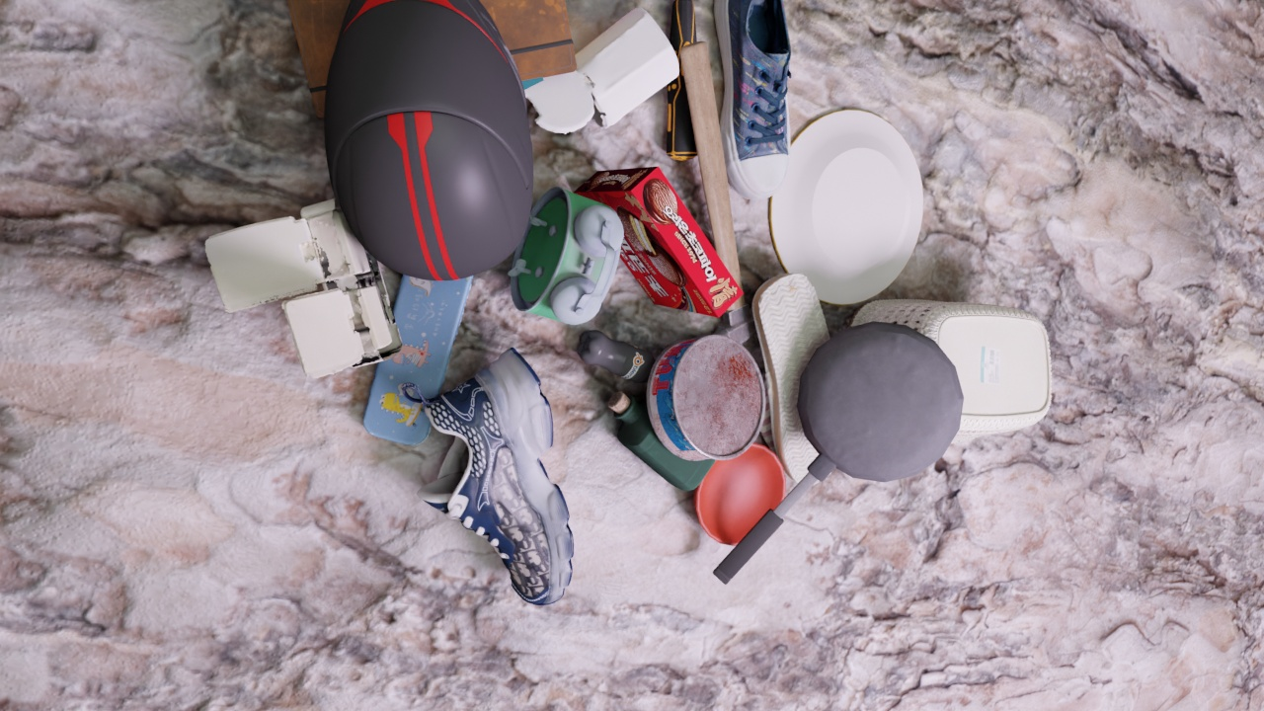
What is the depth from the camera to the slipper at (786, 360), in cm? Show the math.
Edges: (771, 278), (803, 476)
Actual span across the view ≈ 23.3 cm
Apparent span = √((803 − 771)² + (476 − 278)²) = 201 px
Focal length ≈ 910 px
Depth = focal length × actual span / apparent span = 910 × 23.3 / 201 = 105.5 cm
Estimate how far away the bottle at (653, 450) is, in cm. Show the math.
Edges: (607, 401), (702, 481)
Actual span across the view ≈ 13.4 cm
Apparent span = √((702 − 607)² + (481 − 401)²) = 124 px
Depth = focal length × actual span / apparent span = 910 × 13.4 / 124 = 98.3 cm
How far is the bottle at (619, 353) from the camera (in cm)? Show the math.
Edges: (578, 340), (649, 372)
Actual span across the view ≈ 8.3 cm
Apparent span = √((649 − 578)² + (372 − 340)²) = 78 px
Depth = focal length × actual span / apparent span = 910 × 8.3 / 78 = 96.8 cm
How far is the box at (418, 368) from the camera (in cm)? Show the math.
Edges: (438, 281), (391, 441)
Actual span across the view ≈ 15.7 cm
Apparent span = √((438 − 391)² + (441 − 281)²) = 167 px
Depth = focal length × actual span / apparent span = 910 × 15.7 / 167 = 85.6 cm
